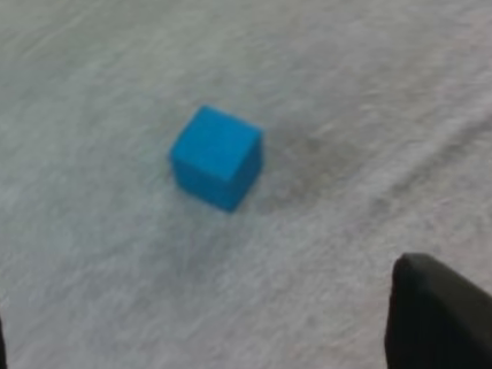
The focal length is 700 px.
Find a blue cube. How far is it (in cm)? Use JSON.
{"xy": [216, 158], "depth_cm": 34.6}
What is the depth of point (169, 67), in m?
0.421
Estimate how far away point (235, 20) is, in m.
0.430
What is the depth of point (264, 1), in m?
0.433
